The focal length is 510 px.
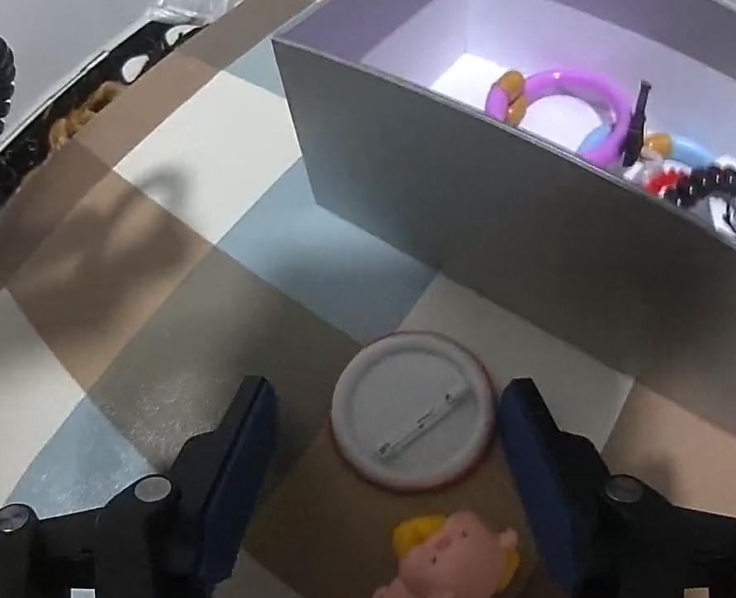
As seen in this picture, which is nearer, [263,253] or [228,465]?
[228,465]

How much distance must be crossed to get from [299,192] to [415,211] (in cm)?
5.1

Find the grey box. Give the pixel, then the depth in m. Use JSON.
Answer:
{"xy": [541, 262], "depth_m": 0.110}

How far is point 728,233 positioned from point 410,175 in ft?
0.317

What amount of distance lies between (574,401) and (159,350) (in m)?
0.117

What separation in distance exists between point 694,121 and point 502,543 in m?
0.149

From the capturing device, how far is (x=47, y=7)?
665 millimetres

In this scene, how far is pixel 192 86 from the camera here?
0.638 feet

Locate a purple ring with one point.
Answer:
[551,91]

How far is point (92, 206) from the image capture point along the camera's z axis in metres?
0.170

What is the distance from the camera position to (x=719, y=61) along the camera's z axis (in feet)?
0.396

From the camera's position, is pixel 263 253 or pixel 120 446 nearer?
pixel 120 446

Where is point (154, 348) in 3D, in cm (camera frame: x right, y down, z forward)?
(-6.3, 1.6, 14.2)

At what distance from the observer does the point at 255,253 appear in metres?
0.154

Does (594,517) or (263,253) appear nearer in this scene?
(594,517)

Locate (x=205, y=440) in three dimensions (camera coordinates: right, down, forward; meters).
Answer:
(-0.031, 0.027, 0.091)

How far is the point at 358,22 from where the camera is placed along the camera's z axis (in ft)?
0.413

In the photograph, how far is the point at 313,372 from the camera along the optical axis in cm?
13.5

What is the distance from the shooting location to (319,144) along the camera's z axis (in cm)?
12.9
